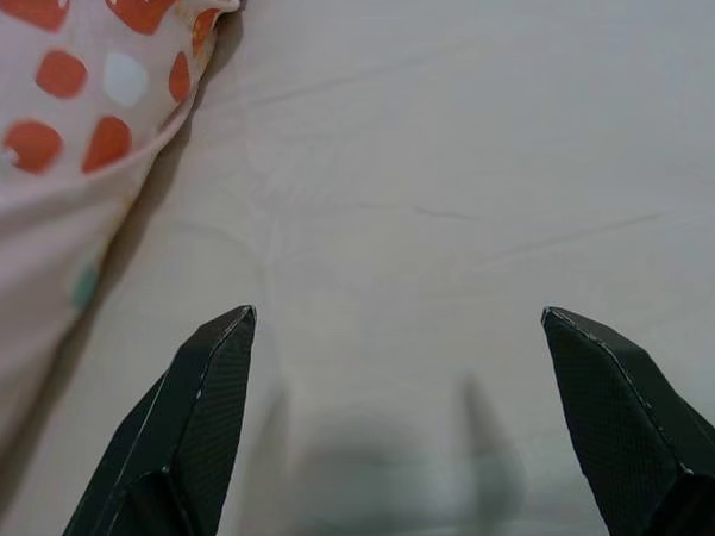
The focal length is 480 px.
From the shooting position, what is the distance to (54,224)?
0.235 metres

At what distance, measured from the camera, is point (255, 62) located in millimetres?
333

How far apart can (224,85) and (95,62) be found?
80 millimetres

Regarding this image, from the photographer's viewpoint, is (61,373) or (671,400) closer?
(671,400)

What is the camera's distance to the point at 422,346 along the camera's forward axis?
0.626ft

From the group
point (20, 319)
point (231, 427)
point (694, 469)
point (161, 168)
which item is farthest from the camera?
point (161, 168)

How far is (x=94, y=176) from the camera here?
26.0 cm

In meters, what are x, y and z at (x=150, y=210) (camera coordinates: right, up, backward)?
(-0.121, 0.034, -0.280)

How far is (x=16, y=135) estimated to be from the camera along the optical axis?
0.740 ft

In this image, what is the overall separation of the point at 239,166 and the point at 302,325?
0.117 meters

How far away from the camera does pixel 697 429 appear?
7.1 centimetres

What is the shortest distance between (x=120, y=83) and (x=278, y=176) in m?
0.115

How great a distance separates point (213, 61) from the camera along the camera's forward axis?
350 mm

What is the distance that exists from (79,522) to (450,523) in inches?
5.04

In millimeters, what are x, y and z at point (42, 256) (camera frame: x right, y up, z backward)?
(-147, 5, -225)

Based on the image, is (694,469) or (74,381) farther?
(74,381)

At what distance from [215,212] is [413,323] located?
0.133 meters

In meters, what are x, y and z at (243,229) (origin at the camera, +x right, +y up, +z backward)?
(-0.060, 0.020, -0.254)

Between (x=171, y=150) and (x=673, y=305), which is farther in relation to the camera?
(x=171, y=150)

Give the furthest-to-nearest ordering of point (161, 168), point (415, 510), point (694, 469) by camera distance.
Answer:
point (161, 168), point (415, 510), point (694, 469)

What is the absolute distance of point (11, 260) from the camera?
0.694ft

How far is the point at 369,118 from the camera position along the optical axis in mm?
271

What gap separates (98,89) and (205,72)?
92 mm
